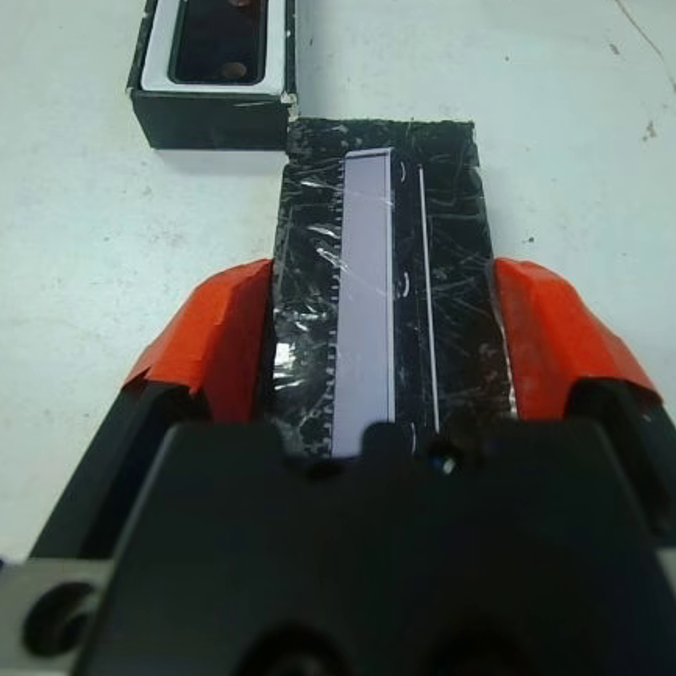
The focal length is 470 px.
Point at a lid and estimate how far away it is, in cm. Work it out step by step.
Pixel: (381, 303)
Opposite edges: (273, 286), (490, 286)
Size in pixels = 490 - 273 = 217 px
Actual size ~ 5.3 cm
Distance = focal length * actual size / size in pixels = 470 * 5.3 / 217 = 11.5 cm
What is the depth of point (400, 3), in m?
0.201
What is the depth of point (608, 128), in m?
0.177
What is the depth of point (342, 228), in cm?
12.3
